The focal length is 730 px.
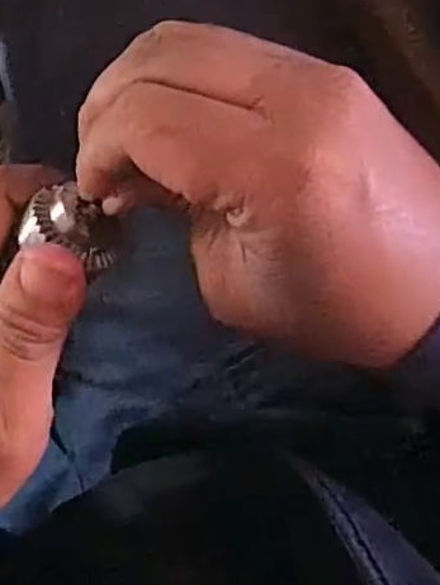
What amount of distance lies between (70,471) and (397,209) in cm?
29.3

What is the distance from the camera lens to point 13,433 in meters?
0.22

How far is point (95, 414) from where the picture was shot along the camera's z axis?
1.448ft

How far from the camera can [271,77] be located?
7.35 inches

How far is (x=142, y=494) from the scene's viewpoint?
35.2 centimetres

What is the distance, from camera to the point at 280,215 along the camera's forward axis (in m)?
0.18

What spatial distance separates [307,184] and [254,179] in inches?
0.51

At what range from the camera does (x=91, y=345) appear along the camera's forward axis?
451 millimetres

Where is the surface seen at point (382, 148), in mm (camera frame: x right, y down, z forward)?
(43, -38, 194)

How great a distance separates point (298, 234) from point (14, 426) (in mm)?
104

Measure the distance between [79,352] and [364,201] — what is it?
11.72 inches

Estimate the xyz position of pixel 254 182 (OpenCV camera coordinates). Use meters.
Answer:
(0.008, -0.027, 0.180)

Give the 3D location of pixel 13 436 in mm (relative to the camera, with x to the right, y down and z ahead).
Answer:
(-62, 42, 224)

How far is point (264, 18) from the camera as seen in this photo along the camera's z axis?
1.12m

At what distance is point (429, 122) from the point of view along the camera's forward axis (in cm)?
76.9

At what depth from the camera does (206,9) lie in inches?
44.49

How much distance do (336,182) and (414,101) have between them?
64.0 cm
